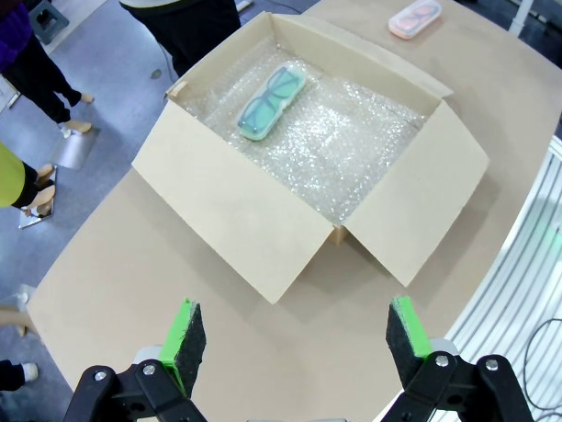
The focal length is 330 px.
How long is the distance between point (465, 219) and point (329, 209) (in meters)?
0.22

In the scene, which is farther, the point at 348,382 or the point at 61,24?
the point at 61,24

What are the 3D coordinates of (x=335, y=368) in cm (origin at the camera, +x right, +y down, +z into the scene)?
(7.7, 22.2, 43.3)

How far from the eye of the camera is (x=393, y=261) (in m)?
0.40

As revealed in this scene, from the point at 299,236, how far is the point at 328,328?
148mm

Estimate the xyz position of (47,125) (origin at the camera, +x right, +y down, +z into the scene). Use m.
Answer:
(-1.714, -0.633, 1.970)

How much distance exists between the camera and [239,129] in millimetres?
558

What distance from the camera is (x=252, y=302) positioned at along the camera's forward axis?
480 mm

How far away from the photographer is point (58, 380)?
4.459 feet

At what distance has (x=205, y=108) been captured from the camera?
581 mm

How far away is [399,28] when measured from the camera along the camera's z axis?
62.4 centimetres

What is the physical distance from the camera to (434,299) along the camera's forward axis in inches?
17.56

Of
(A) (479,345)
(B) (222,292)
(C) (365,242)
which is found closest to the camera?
(C) (365,242)

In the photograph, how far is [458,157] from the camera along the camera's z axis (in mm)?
429

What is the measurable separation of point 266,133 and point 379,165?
0.20 m

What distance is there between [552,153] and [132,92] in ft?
7.03

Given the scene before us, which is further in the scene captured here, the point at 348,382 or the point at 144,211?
the point at 144,211

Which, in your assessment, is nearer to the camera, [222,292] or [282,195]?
[282,195]

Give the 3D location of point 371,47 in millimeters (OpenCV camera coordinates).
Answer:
(165, -299, 544)

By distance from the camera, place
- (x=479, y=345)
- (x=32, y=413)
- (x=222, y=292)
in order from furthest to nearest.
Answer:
(x=32, y=413) → (x=479, y=345) → (x=222, y=292)

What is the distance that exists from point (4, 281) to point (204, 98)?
2041 millimetres

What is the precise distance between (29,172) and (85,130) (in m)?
0.45

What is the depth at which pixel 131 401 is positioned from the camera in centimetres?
8.7
